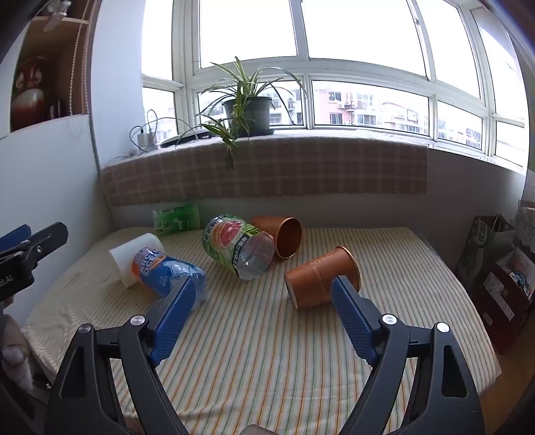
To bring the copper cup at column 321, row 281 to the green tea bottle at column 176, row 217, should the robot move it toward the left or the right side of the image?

left

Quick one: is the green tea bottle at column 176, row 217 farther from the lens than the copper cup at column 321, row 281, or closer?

farther

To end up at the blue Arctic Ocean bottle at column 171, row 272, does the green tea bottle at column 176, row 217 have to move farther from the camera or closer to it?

closer

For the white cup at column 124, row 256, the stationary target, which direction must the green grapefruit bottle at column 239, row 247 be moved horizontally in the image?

left

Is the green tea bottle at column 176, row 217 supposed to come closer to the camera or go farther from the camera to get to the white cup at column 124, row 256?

closer

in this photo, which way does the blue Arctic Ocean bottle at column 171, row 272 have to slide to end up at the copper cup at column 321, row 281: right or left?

right

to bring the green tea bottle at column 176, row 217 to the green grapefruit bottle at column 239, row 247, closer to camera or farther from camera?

closer

